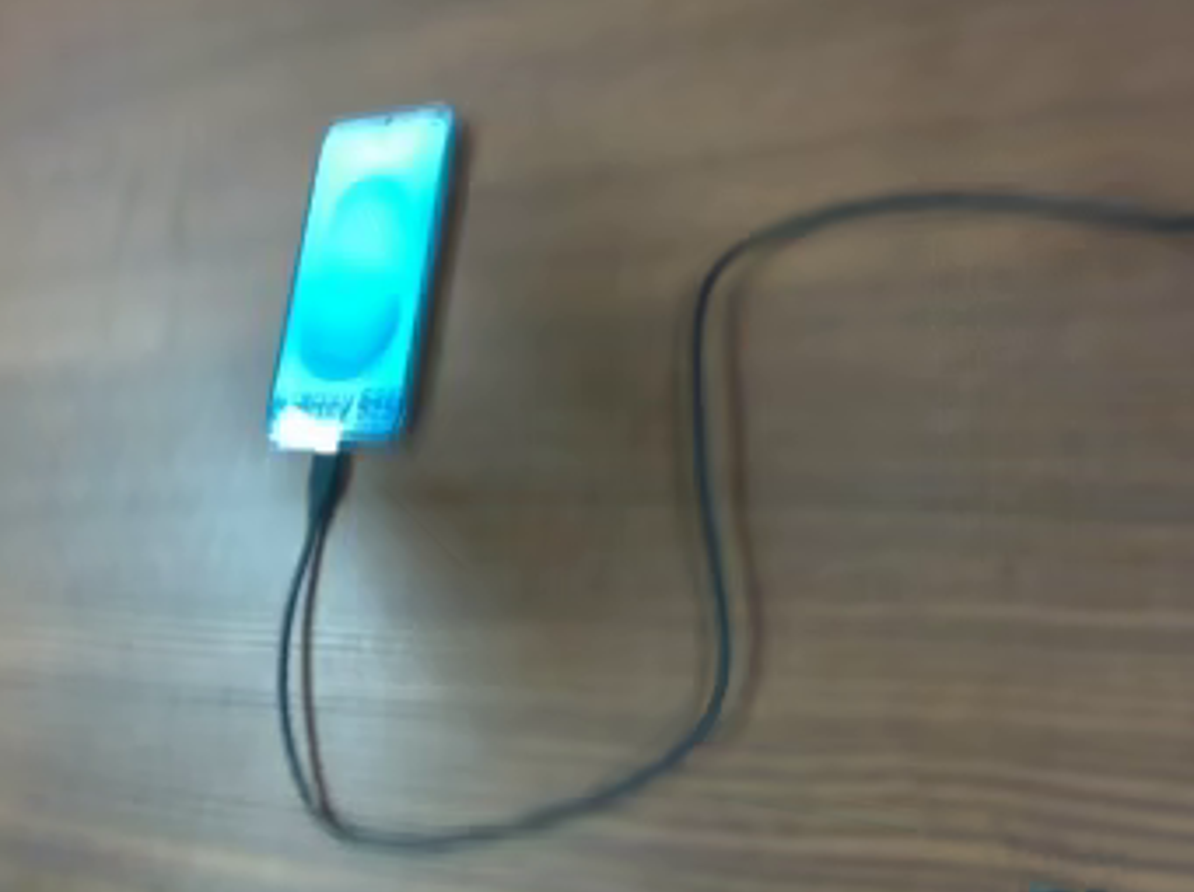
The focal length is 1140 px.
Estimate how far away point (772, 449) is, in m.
0.396
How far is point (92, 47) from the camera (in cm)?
61.6
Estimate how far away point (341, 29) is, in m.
0.536
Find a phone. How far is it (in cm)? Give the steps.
Pixel: (341, 397)
Opposite edges: (331, 450), (394, 113)
Size in pixels = √((394 - 331)² + (450 - 113)²) = 343 px
True size ≈ 15.4 cm
Distance = focal length · true size / size in pixels = 1140 · 15.4 / 343 = 51.2 cm
